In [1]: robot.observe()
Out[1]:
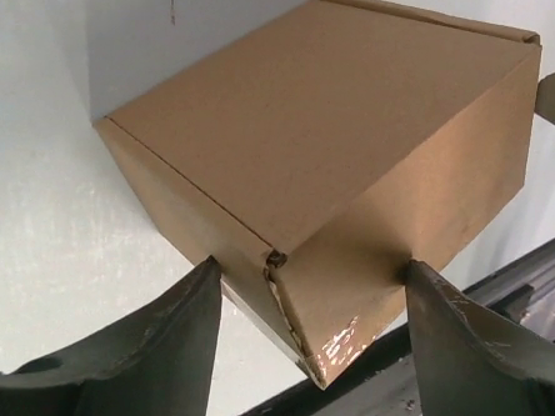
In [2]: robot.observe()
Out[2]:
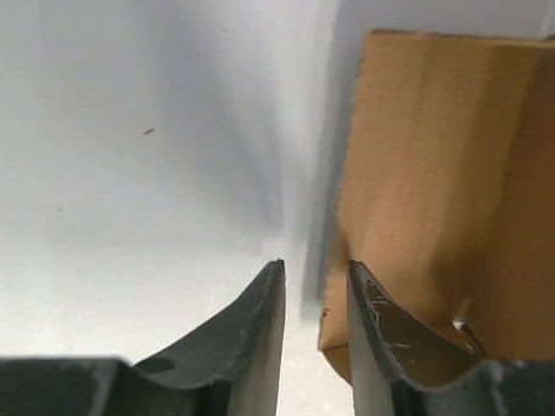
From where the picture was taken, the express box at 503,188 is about 157 millimetres away.
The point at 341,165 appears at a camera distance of 149 millimetres.
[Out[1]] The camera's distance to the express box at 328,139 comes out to 132 millimetres.
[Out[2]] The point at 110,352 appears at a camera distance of 171 millimetres.
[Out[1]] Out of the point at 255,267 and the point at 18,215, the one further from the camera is the point at 18,215.
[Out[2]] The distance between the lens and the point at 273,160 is 146 millimetres.
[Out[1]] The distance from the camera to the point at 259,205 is 120 millimetres.
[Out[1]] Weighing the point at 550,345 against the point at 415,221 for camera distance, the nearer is the point at 550,345.
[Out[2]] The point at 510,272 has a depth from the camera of 152 millimetres.
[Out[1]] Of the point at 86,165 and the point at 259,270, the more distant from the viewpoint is the point at 86,165.
